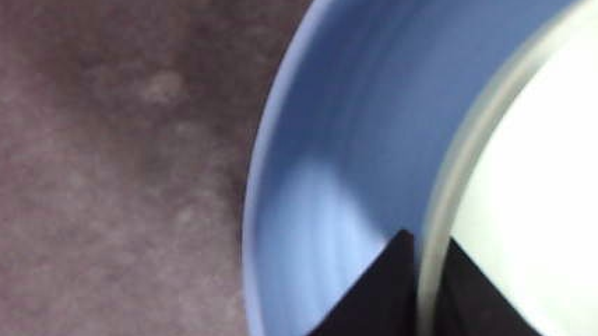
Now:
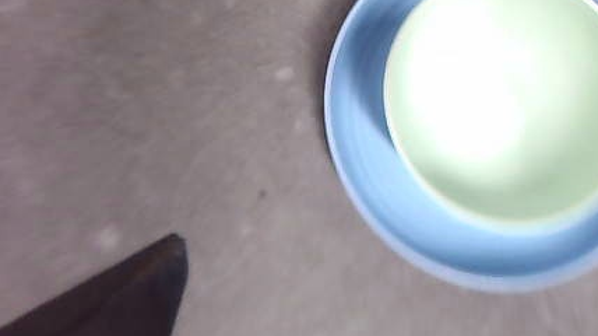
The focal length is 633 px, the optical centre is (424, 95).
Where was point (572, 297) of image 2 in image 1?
out of view
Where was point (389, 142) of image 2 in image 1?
hidden
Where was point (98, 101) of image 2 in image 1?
out of view
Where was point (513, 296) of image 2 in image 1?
out of view
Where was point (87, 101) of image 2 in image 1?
out of view
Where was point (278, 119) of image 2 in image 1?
[140, 197]
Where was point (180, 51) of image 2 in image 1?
out of view
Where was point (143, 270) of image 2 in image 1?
on the gripper
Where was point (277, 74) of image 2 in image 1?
[142, 87]
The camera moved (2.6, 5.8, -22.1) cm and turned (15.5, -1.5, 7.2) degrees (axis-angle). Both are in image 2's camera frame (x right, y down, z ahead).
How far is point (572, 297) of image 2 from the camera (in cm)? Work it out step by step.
Same point in image 1: out of view, so can't triangulate
Depth ≈ 37.3 cm
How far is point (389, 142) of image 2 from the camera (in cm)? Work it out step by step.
Same point in image 1: hidden, so can't triangulate
Depth ≈ 36.4 cm
